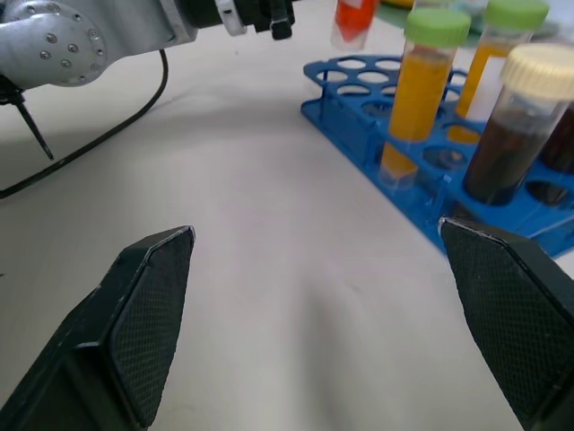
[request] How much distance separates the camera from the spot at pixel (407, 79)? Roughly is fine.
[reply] 228 millimeters
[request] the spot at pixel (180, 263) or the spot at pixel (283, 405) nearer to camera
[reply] the spot at pixel (180, 263)
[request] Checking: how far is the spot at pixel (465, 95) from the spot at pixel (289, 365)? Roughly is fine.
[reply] 241 millimeters
